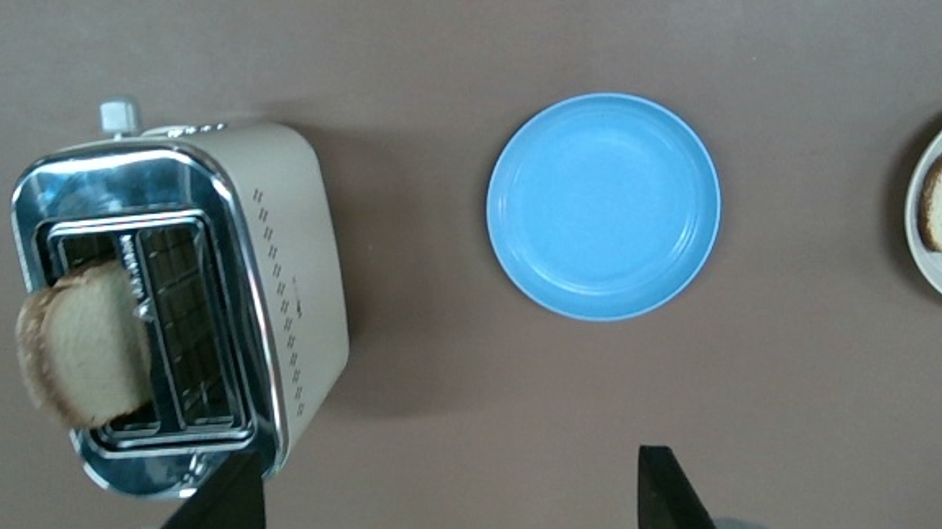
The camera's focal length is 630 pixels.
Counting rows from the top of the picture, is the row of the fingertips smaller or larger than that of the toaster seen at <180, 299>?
larger
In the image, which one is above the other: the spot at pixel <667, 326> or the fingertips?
the spot at pixel <667, 326>
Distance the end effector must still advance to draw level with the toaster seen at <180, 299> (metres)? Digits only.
0.272
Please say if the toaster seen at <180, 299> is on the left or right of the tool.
left
